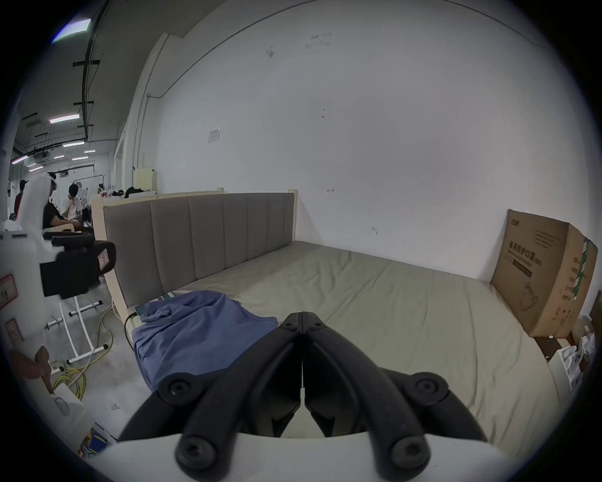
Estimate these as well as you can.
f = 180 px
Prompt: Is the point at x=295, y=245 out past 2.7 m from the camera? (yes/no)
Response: no

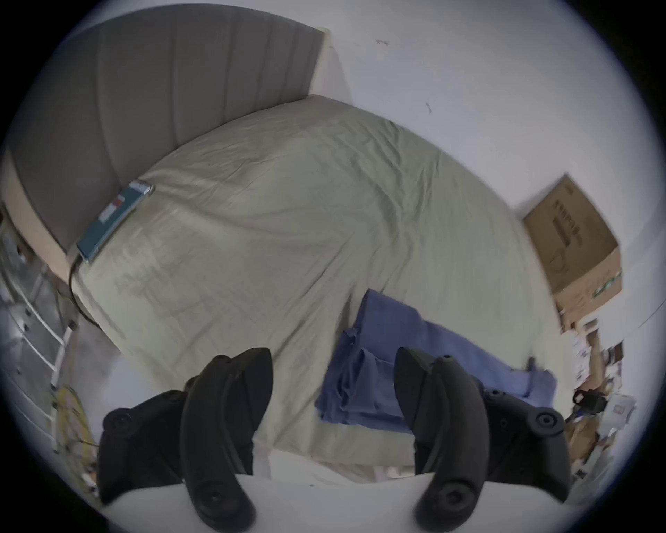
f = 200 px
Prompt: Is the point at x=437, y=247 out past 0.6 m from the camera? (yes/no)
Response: no

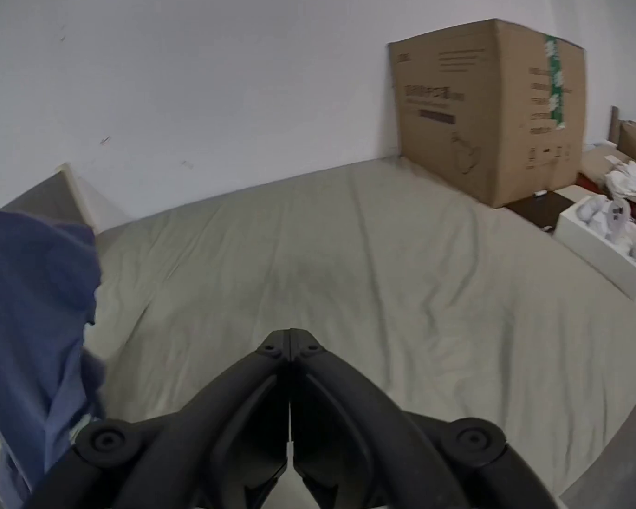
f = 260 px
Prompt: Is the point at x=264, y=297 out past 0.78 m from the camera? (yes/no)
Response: no

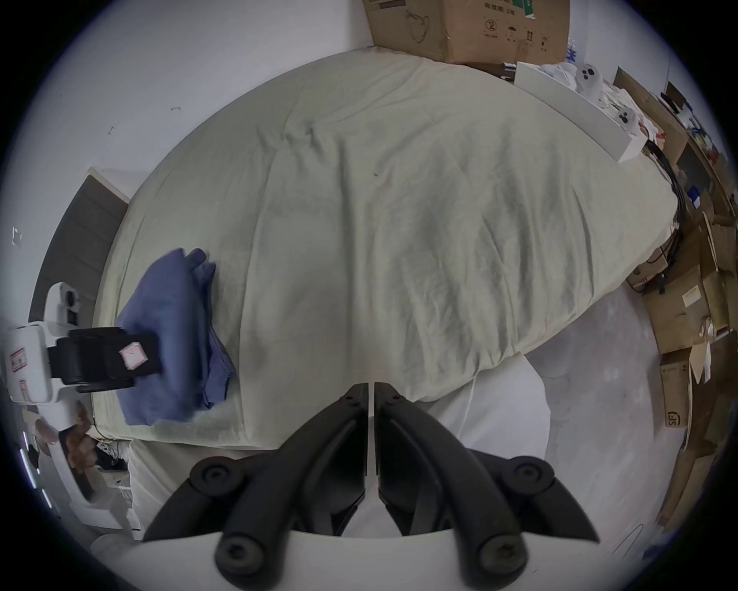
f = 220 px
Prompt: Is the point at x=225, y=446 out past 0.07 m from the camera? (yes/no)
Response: yes

